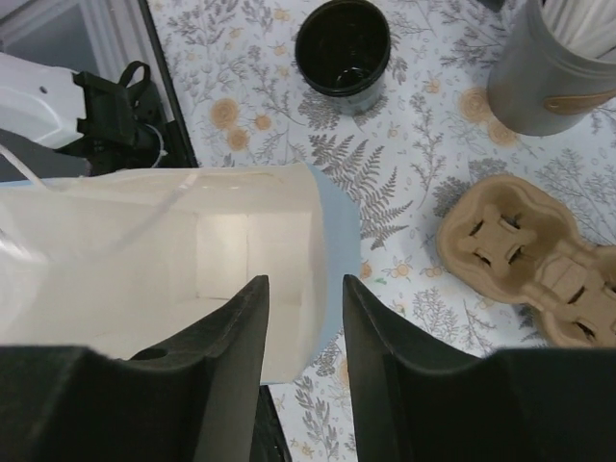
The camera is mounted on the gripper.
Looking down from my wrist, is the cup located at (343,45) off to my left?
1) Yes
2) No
2
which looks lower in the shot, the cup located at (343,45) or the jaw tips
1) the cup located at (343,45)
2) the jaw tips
2
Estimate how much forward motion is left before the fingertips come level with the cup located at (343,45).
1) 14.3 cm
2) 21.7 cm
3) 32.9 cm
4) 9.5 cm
3
